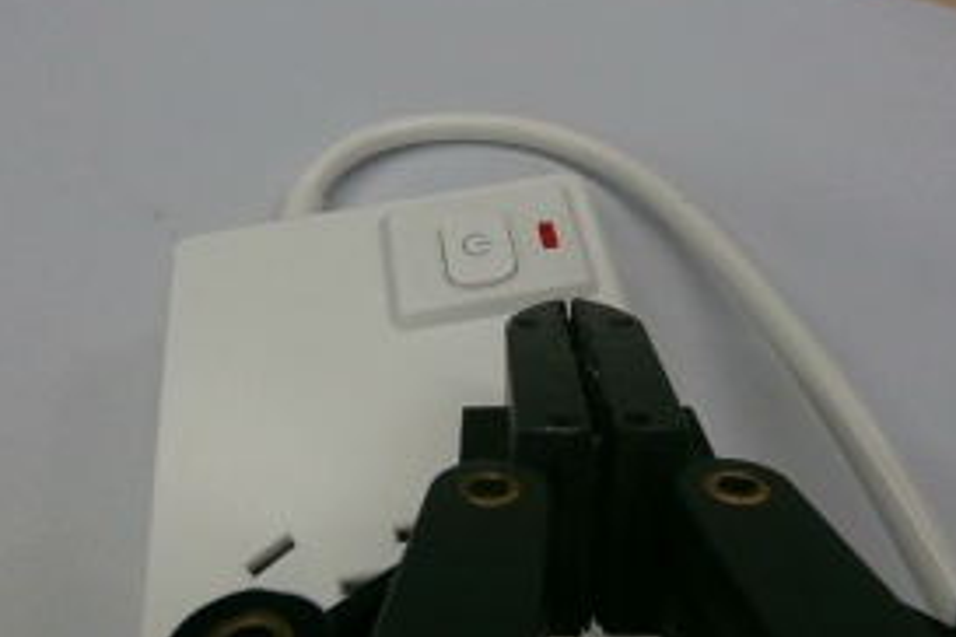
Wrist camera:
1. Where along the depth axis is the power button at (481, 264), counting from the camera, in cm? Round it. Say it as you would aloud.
Fourteen centimetres
